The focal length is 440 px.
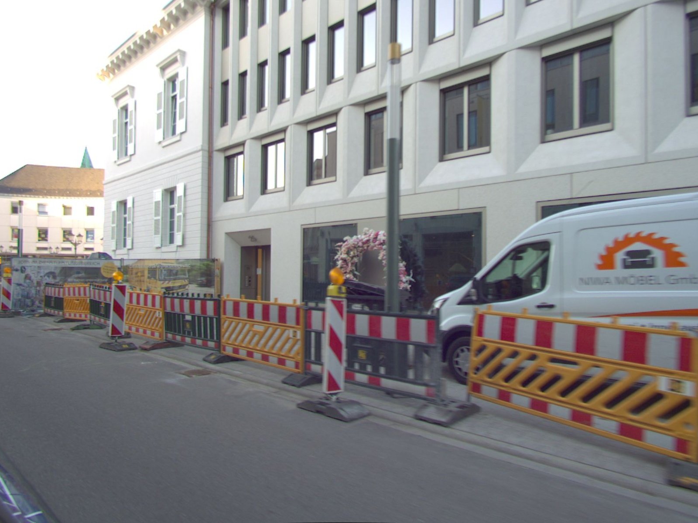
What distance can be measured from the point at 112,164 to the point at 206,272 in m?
12.2

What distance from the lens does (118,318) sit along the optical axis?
8.84m

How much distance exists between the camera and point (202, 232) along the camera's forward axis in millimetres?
18434

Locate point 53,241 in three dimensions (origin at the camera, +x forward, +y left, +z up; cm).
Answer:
(6240, 4285, 281)

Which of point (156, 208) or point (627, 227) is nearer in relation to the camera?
point (627, 227)

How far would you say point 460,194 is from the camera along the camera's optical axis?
10853 millimetres

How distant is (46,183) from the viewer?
2584 inches

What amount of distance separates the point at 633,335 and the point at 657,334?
173 millimetres

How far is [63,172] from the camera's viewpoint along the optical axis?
68420 millimetres

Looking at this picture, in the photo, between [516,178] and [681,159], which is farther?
[516,178]

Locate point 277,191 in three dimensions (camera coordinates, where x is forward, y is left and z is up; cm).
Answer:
(1622, 267, 255)

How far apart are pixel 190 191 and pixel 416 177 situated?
1136cm

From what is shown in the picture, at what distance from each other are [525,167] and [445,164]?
2.19 m

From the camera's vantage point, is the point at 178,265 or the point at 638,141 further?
the point at 178,265

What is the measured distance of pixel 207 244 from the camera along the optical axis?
60.6 ft

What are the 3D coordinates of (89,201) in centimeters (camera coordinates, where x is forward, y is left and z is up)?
(6316, 3808, 850)

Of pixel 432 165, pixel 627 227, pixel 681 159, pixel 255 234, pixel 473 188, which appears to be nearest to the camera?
pixel 627 227

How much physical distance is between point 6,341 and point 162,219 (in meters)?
12.1

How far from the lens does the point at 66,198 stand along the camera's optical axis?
209ft

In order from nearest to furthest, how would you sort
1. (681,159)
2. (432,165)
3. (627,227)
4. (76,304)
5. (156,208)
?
(627,227) → (681,159) → (432,165) → (76,304) → (156,208)

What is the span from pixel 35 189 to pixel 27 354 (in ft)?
230

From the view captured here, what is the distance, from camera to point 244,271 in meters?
18.3

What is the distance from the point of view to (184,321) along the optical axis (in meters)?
8.07
